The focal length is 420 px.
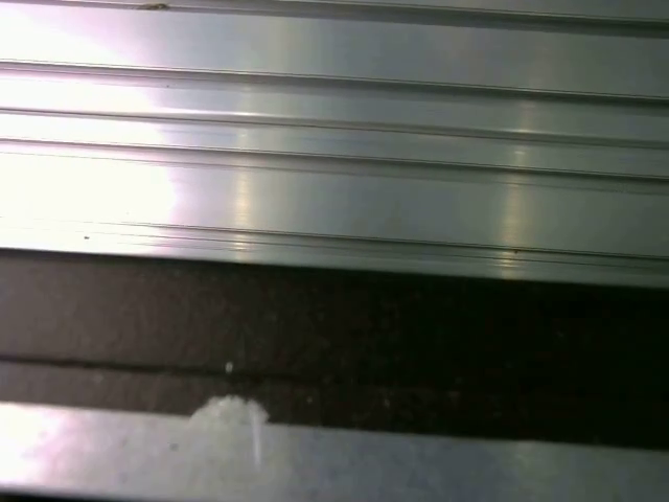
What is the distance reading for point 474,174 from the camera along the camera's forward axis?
0.222 m

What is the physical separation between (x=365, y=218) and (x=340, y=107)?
0.059 metres

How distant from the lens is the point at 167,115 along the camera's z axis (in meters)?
0.216

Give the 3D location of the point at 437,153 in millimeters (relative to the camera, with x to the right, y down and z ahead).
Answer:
(55, -55, 219)

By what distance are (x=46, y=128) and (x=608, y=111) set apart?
0.298m

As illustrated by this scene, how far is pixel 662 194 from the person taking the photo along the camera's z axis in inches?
8.48

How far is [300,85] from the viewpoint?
0.211 metres

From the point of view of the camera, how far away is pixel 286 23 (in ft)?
0.687

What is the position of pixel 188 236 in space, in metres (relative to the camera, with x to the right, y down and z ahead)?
(-0.080, -0.011, 0.229)

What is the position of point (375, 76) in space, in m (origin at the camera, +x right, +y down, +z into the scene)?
(0.022, -0.092, 0.210)

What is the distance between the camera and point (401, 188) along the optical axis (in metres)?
0.225

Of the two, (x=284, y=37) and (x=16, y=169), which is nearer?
(x=284, y=37)

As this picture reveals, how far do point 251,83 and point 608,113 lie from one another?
0.185m

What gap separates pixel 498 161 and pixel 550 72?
0.167 feet

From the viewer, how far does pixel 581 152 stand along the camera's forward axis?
0.216 m

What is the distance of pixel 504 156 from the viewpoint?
218mm

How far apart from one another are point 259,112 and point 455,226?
12.0 centimetres

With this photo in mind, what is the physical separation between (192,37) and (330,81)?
0.074m

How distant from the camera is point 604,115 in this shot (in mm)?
212
